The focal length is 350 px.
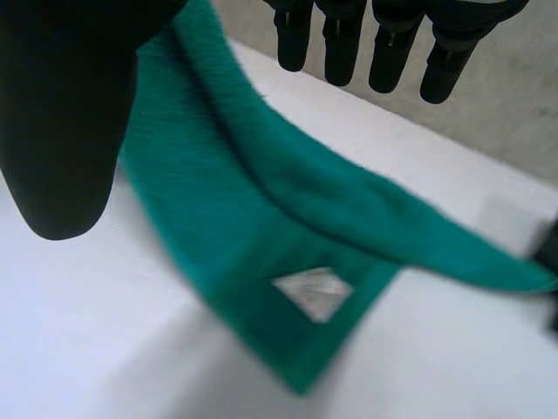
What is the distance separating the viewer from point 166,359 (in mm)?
198

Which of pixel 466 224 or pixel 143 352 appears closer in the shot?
pixel 143 352

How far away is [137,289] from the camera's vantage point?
22.5cm

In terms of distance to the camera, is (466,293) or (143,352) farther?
(466,293)

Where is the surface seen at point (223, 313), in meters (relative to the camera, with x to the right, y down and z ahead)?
(-0.035, 0.073, 0.233)

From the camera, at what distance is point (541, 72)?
22.10 inches

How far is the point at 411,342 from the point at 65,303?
0.769ft

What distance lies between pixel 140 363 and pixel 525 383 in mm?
266

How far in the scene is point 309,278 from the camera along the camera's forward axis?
27.2 centimetres

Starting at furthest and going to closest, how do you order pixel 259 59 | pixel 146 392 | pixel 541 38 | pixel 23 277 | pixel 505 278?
pixel 259 59 > pixel 541 38 > pixel 505 278 > pixel 23 277 > pixel 146 392

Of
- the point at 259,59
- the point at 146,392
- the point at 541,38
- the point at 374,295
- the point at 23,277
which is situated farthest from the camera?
the point at 259,59

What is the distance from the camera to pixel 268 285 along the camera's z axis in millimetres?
258

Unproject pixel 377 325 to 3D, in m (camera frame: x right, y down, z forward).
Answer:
(0.075, 0.087, 0.253)

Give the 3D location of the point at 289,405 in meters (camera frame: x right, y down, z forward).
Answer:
(0.008, 0.111, 0.191)

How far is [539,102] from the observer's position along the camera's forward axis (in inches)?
22.82

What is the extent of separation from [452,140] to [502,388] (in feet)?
1.765

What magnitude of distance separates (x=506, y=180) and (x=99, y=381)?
25.28 inches

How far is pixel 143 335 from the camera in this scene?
20.2 centimetres

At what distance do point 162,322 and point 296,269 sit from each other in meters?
0.110

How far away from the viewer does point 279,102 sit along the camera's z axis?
55.4 centimetres

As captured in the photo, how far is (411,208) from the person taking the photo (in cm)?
36.9

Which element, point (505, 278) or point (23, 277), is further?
point (505, 278)

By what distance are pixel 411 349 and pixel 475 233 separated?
7.36 inches
